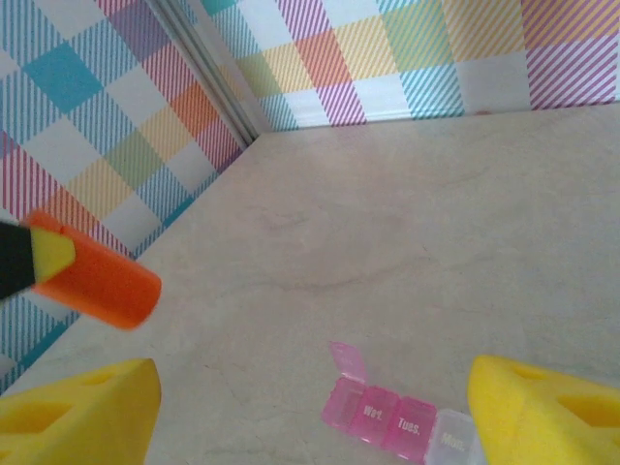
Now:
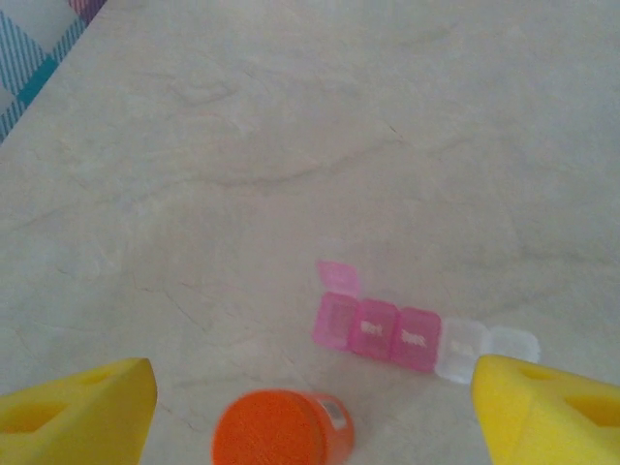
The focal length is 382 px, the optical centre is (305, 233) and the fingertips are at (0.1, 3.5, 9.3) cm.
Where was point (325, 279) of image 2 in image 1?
[338, 362]
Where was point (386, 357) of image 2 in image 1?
[382, 442]
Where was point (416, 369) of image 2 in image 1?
[408, 457]
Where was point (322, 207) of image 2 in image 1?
[356, 309]
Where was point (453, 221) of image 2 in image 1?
[468, 327]
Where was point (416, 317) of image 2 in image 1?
[414, 406]
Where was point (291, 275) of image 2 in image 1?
[319, 364]
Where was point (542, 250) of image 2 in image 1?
[554, 359]
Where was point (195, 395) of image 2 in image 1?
[219, 461]
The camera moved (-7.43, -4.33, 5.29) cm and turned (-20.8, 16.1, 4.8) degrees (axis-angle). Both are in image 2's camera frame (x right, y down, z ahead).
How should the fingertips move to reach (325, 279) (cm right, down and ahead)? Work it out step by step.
Match in image 1: (338, 362)
Lens distortion: small
With the camera's turn undone = (338, 362) rotated by (20.8, -16.1, -4.8) degrees = (234, 220)
Parallax in x = 234 − 325 = -91 px
Pixels from centre = 234 − 305 = -71 px
Depth = (focal length × move right − pixels from centre × move ahead) ÷ parallax = (382 × (-7.43) − (-71) × 5.29) ÷ (-91) = (-2838.26 − (-375.59)) ÷ (-91) = -2462.67 ÷ (-91) = 27.1 cm
Right of the camera = (x − centre x) × depth ÷ focal length = (325 − 305) × 27.1 ÷ 382 = 1.4 cm
Down from the camera = (y − centre y) × depth ÷ focal length = (279 − 233) × 27.1 ÷ 382 = 3.3 cm
From the fingertips = (right, down, depth) − fingertips = (1.4, 3.3, 27.1) − (0.1, 3.5, 9.3) = (1.3, -0.2, 17.8) cm
Would the fingertips close on that exact spot? no
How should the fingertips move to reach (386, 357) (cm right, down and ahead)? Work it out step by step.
Match in image 1: (382, 442)
Lens distortion: small
With the camera's turn undone = (382, 442) rotated by (20.8, -16.1, -4.8) degrees = (280, 281)
Parallax in x = 280 − 386 = -106 px
Pixels from centre = 280 − 305 = -25 px
Depth = (focal length × move right − pixels from centre × move ahead) ÷ parallax = (382 × (-7.43) − (-25) × 5.29) ÷ (-106) = (-2838.26 − (-132.25)) ÷ (-106) = -2706.01 ÷ (-106) = 25.5 cm
Right of the camera = (x − centre x) × depth ÷ focal length = (386 − 305) × 25.5 ÷ 382 = 5.4 cm
Down from the camera = (y − centre y) × depth ÷ focal length = (357 − 233) × 25.5 ÷ 382 = 8.3 cm
From the fingertips = (right, down, depth) − fingertips = (5.4, 8.3, 25.5) − (0.1, 3.5, 9.3) = (5.3, 4.8, 16.2) cm
Would the fingertips close on that exact spot? no
